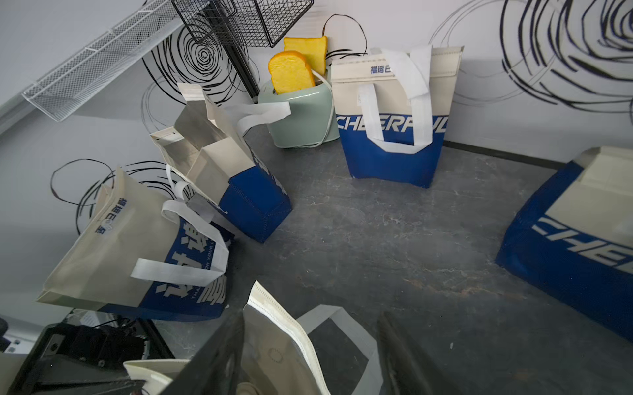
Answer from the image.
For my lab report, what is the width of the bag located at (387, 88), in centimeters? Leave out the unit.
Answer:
19.3
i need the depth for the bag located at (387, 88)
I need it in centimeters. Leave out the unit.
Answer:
35.1
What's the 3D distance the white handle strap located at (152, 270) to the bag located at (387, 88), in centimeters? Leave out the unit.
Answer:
44.9
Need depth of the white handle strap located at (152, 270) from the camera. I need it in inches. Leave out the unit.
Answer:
13.2
